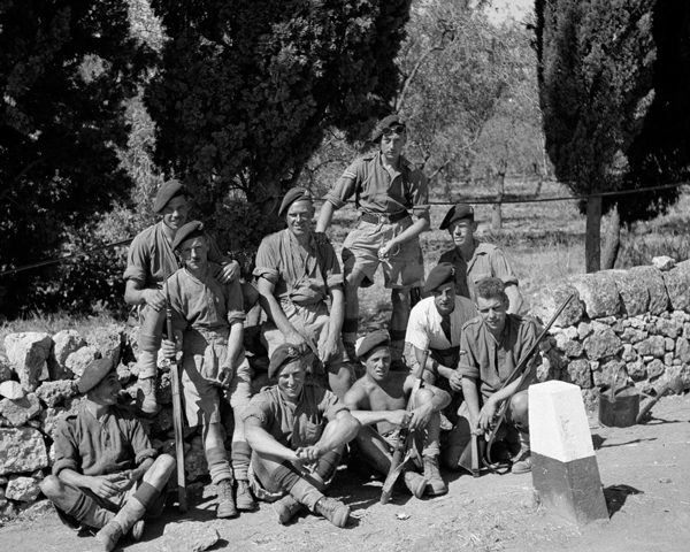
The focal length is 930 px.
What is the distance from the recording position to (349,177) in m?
7.77

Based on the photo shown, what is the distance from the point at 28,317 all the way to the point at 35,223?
1003 mm

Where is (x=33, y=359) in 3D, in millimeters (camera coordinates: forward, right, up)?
(6539, -2195, -588)

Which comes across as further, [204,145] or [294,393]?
[204,145]

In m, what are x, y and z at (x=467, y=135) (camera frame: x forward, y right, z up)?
(19.52, 2.58, 2.97)

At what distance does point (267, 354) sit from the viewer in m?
7.21

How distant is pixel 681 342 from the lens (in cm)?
869

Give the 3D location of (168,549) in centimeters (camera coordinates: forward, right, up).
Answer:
(579, -110, -170)

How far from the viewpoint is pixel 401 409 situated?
667cm

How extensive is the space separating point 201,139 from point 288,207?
313 cm

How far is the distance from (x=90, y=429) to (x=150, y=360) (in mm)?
667

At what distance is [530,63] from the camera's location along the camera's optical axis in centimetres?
1917

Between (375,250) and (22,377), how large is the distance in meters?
2.94

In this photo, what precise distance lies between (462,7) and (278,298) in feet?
41.8

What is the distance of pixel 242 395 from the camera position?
263 inches

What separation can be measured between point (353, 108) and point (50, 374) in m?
4.90

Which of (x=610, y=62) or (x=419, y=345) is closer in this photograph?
(x=419, y=345)

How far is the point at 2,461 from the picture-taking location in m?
6.46

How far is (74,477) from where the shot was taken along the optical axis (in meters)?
6.01

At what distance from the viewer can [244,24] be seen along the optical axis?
9.77 metres

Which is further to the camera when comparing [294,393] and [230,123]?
[230,123]
